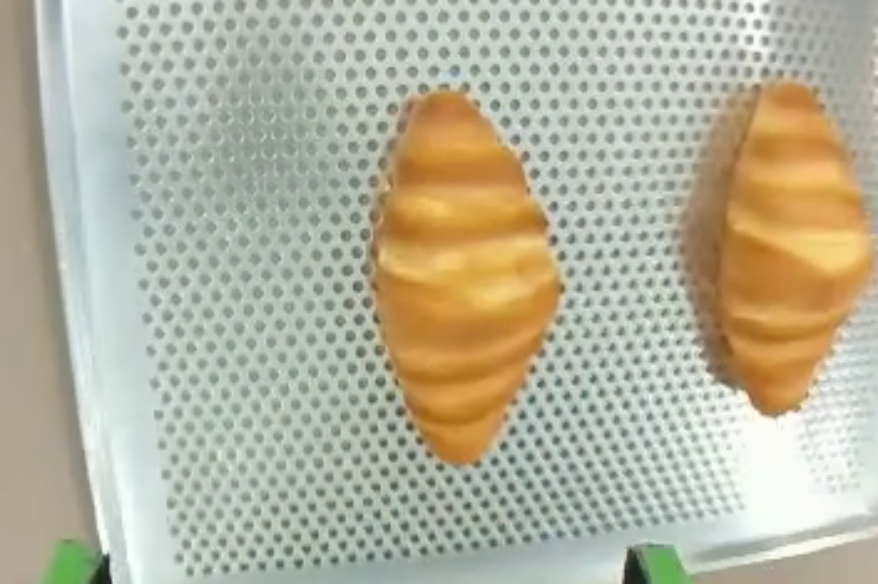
**If the perforated metal tray at x=235, y=43 were set centered on the golden croissant at x=468, y=277, would some of the golden croissant at x=468, y=277 still show around it when seen from above?**
no

**If this photo were rotated 90 degrees clockwise, would the perforated metal tray at x=235, y=43 end up nearer the top or bottom?**
top

**Would a positive result for the width of the perforated metal tray at x=235, y=43 minus the width of the golden croissant at x=468, y=277 indicate a calculation mistake?**
no

